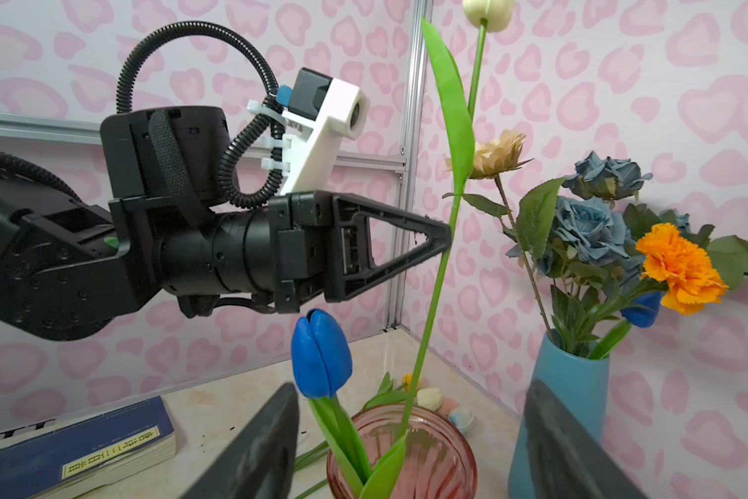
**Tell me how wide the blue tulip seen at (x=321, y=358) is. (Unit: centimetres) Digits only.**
3.1

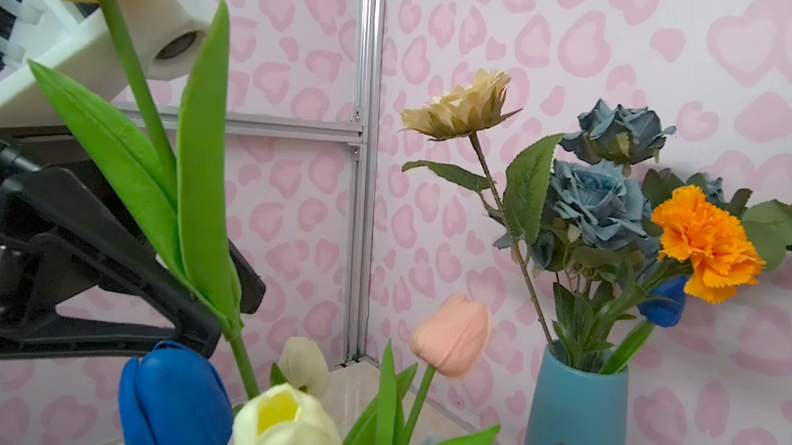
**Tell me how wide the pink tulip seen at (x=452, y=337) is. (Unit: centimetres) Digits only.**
3.4

